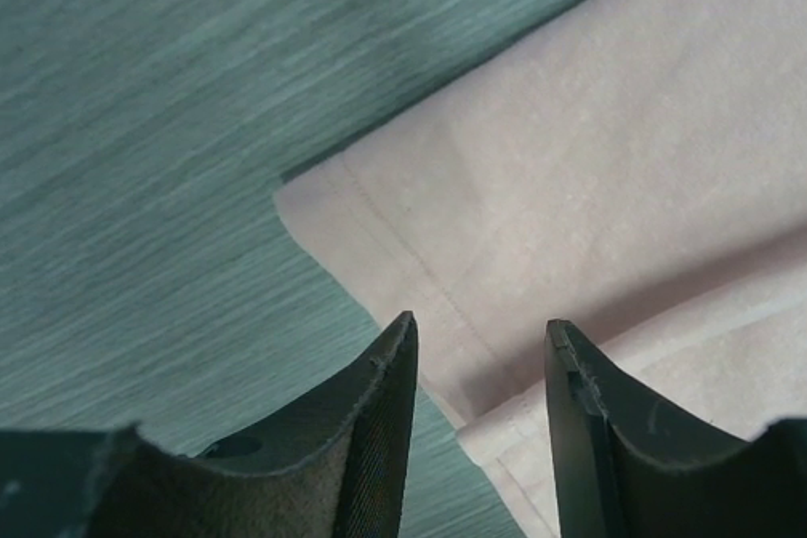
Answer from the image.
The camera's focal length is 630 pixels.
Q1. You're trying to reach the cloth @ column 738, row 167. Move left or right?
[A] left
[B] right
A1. B

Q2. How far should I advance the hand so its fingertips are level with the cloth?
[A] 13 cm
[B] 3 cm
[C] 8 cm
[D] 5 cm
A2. C

